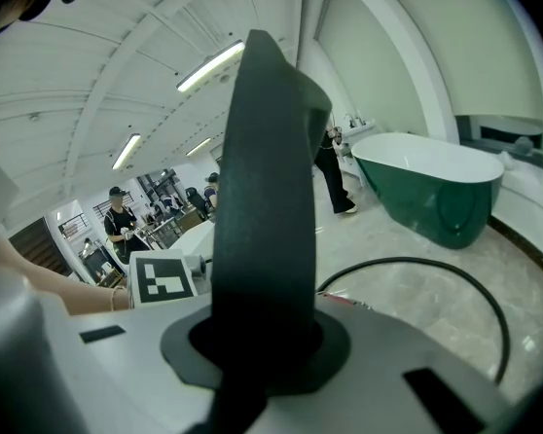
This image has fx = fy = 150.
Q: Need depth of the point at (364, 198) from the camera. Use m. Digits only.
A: 1.665
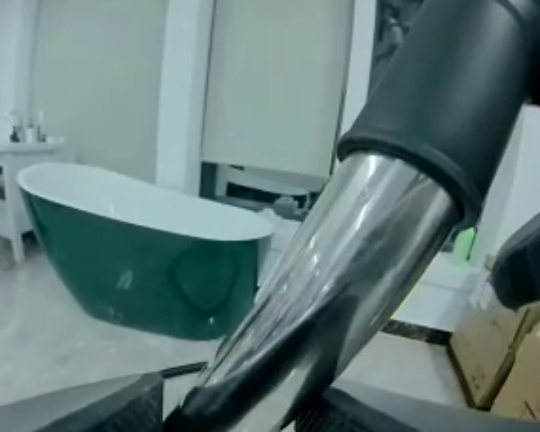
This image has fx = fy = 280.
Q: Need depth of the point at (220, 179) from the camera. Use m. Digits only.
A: 2.150
